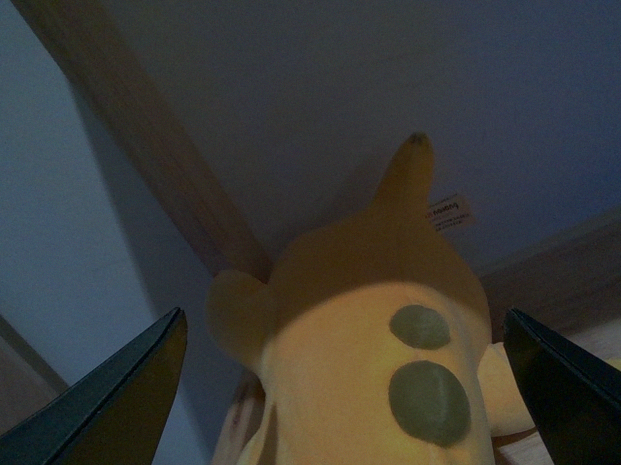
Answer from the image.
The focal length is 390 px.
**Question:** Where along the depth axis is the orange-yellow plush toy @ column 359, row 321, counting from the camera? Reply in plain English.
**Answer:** The distance between the lens and the orange-yellow plush toy @ column 359, row 321 is 5.2 inches.

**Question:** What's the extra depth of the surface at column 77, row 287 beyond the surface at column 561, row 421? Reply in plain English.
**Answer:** The extra depth of the surface at column 77, row 287 over the surface at column 561, row 421 is 10.7 inches.

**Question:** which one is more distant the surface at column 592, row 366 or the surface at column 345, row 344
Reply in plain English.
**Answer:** Comparing how far the surface at column 592, row 366 and the surface at column 345, row 344 are from the camera, the farther is the surface at column 345, row 344.

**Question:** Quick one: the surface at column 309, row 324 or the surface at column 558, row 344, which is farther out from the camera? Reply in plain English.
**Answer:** Of the pair the surface at column 558, row 344 and the surface at column 309, row 324, the one farther out is the surface at column 309, row 324.

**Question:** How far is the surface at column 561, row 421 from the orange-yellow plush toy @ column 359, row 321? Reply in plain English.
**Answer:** From the surface at column 561, row 421 to the orange-yellow plush toy @ column 359, row 321 it is 2.5 inches.

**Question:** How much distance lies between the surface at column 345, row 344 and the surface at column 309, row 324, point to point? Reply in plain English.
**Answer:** distance from the surface at column 345, row 344 to the surface at column 309, row 324 is roughly 0.9 inches

